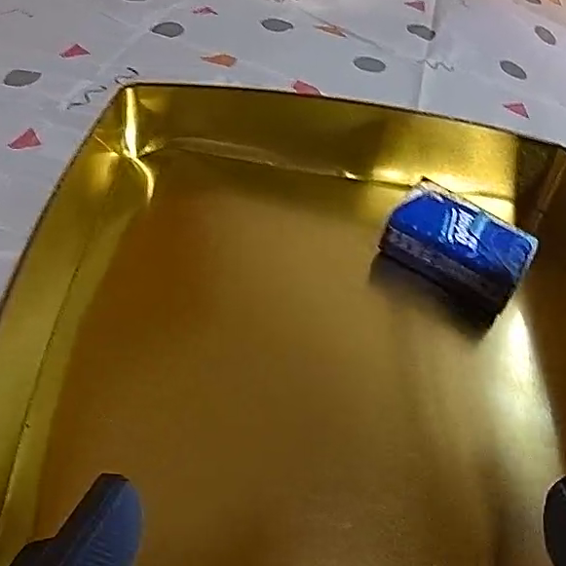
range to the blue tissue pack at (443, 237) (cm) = 30
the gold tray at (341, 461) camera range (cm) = 24
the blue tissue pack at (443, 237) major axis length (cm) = 7
